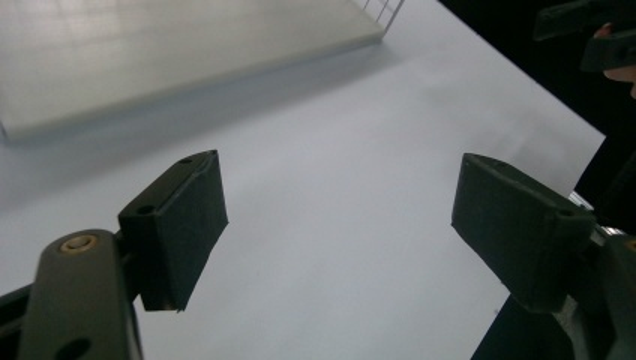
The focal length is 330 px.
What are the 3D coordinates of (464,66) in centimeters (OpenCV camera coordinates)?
(21.3, -16.6, 47.3)

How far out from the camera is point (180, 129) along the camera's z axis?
0.25 metres

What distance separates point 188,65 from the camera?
27.1 centimetres

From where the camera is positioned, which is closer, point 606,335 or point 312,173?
point 606,335

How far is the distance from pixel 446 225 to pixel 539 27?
0.19 meters

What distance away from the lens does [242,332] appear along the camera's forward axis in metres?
0.19

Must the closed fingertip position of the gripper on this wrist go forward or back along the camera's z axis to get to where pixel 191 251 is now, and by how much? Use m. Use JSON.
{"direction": "back", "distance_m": 0.023}

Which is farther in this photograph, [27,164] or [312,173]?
[312,173]

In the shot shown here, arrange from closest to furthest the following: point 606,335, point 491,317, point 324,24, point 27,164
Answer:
1. point 606,335
2. point 27,164
3. point 491,317
4. point 324,24

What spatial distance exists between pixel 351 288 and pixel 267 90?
0.19 m

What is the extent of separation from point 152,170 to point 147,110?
55 mm

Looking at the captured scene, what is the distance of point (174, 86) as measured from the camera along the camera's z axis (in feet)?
0.83

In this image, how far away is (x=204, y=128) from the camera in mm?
259

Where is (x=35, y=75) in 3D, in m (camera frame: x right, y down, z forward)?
(-0.192, -0.071, 0.220)

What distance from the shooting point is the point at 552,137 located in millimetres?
444

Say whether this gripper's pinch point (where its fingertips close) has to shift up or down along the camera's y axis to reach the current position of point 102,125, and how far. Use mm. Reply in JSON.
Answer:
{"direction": "up", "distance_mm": 35}

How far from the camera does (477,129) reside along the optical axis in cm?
39.2

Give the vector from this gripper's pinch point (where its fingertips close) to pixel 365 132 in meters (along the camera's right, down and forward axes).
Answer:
(0.042, -0.042, 0.213)

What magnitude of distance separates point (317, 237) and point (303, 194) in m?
0.04

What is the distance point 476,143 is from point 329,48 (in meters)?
0.20

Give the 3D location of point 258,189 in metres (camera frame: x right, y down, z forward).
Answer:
(-0.045, 0.007, 0.246)

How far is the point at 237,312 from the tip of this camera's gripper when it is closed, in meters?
0.13

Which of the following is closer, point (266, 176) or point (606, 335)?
point (606, 335)

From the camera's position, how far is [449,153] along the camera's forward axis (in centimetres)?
34.8

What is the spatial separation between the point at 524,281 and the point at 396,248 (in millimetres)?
181

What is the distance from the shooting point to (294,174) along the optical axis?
0.867 ft

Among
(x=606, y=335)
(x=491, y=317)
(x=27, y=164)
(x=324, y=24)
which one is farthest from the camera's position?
(x=324, y=24)
